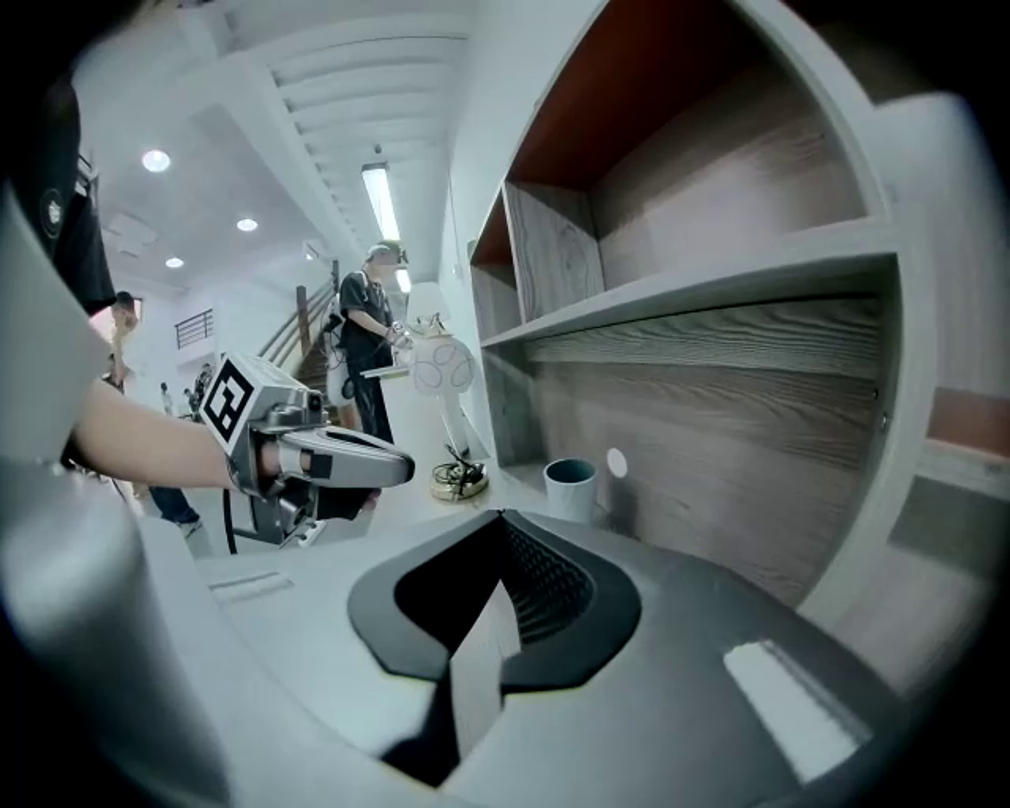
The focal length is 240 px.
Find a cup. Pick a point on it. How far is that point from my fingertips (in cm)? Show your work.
Where the fingertips would meet: at (492, 510), depth: about 10.7 cm
Cup: at (562, 501), depth: about 33.0 cm
Forward = object depth - fingertip depth = 33.0 - 10.7 = 22.3 cm
Right of the fingertips: about 8.9 cm
Down from the fingertips: about 9.7 cm
Distance = sqrt(forward^2 + right^2 + down^2) = sqrt(22.3^2 + 8.9^2 + 9.7^2) = 25.9 cm
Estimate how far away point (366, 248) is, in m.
2.686
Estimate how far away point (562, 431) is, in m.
0.527
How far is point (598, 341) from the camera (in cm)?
32.9
